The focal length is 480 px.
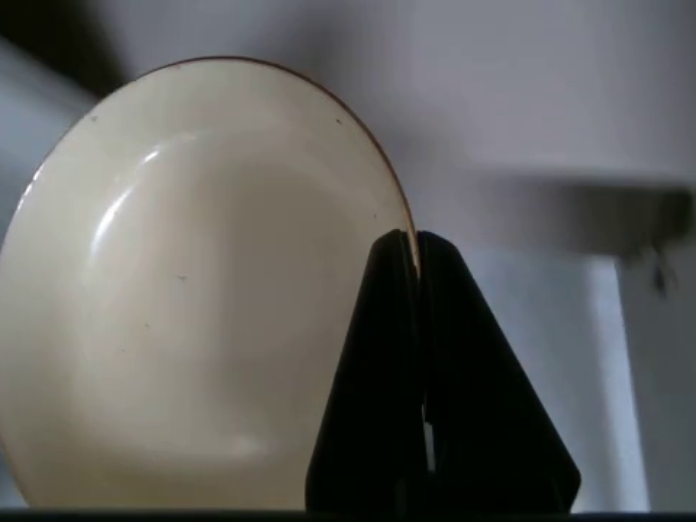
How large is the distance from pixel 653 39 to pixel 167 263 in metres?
0.284

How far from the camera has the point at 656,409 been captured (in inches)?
17.62

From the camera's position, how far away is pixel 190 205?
0.186 m

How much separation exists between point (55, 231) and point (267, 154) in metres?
0.087

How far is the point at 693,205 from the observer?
36.5 centimetres

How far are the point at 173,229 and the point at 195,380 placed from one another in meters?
0.059

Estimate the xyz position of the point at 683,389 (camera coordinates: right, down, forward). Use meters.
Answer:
(0.294, 0.113, 0.392)

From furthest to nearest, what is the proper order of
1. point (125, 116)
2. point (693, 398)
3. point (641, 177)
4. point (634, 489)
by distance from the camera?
point (634, 489) → point (693, 398) → point (641, 177) → point (125, 116)

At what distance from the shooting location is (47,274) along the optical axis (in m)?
0.183

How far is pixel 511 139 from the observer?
277 millimetres

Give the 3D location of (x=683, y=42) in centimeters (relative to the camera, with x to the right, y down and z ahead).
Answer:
(19.0, -12.4, 25.2)

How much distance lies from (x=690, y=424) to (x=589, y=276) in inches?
10.92

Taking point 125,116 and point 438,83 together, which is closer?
point 125,116

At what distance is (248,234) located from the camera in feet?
0.592

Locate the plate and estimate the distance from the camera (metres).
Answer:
(192, 276), 0.187 metres

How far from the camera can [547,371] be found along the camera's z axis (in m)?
0.626

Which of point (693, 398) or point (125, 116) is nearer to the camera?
point (125, 116)

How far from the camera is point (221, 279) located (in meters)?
0.184
